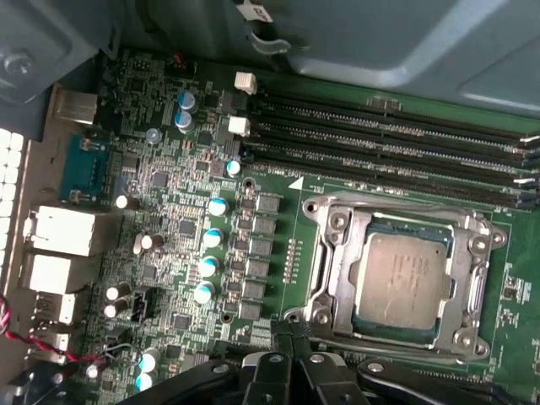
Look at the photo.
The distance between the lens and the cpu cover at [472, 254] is 160 mm.
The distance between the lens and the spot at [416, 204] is 163 mm.
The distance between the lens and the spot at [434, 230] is 161 mm.
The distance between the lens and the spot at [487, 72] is 135 mm.
